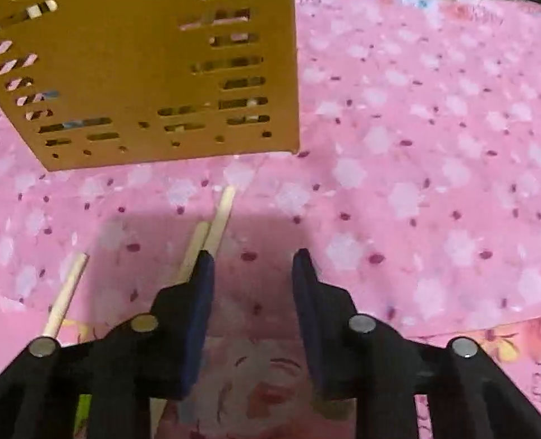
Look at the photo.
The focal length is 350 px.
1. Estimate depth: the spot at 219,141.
162 millimetres
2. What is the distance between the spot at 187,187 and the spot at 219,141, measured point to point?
27 millimetres
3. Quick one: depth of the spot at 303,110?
180 millimetres
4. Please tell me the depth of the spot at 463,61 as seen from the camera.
197 millimetres
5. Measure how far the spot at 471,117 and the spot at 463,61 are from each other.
61 millimetres
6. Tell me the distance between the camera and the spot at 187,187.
161 millimetres
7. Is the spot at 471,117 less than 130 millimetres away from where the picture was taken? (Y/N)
N
